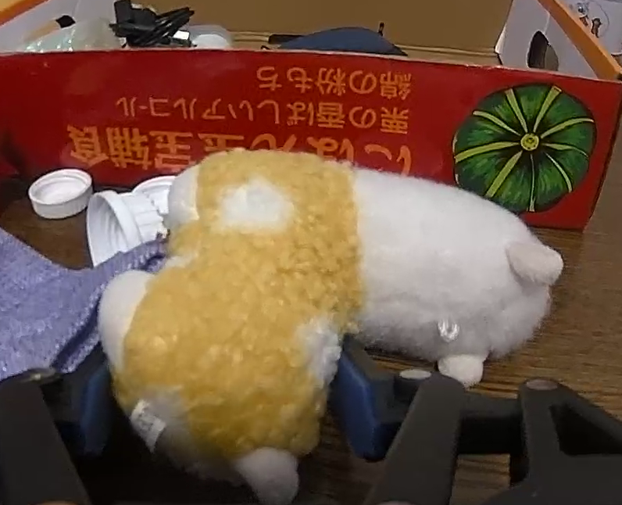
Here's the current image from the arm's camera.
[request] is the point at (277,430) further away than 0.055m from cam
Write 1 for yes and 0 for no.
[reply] 1
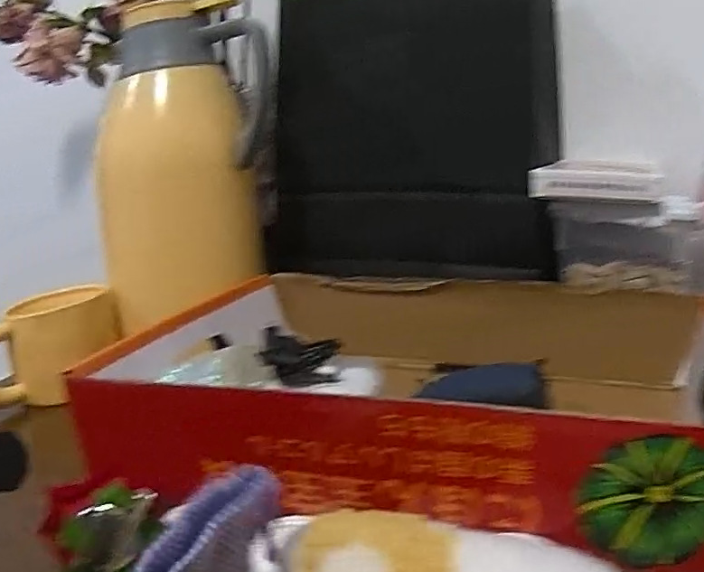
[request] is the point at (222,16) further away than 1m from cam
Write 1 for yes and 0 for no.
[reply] 0
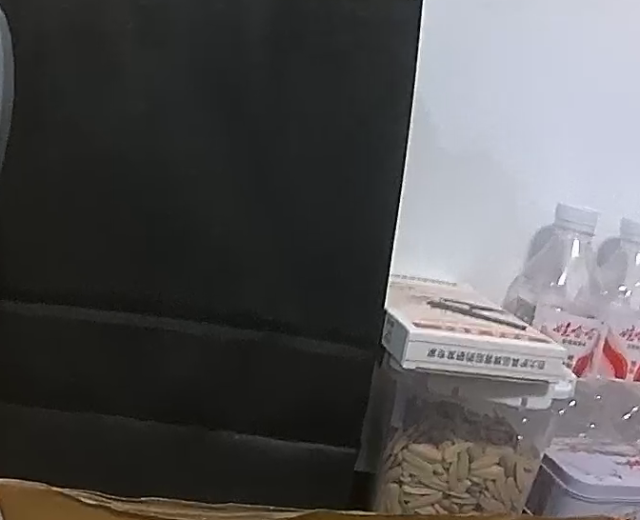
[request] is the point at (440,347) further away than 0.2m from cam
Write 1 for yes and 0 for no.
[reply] 1
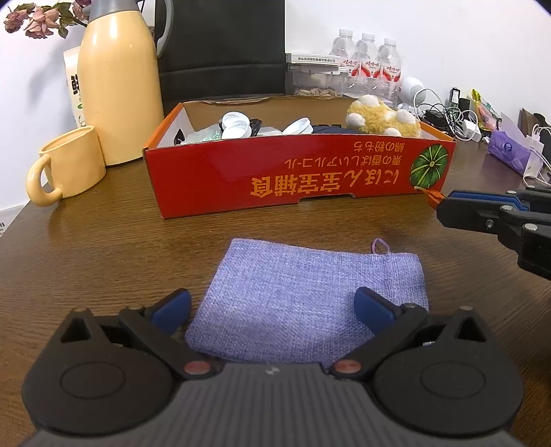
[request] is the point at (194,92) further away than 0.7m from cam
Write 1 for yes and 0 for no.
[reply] 0
